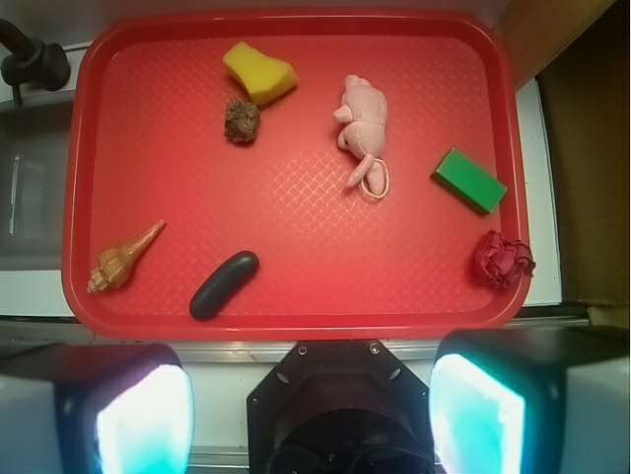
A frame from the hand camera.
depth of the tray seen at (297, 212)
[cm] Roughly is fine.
31
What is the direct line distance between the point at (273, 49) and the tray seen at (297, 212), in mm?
171
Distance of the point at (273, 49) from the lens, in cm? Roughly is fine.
32
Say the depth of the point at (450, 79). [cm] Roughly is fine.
32
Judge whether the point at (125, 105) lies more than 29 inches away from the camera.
no
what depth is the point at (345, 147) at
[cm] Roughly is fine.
31
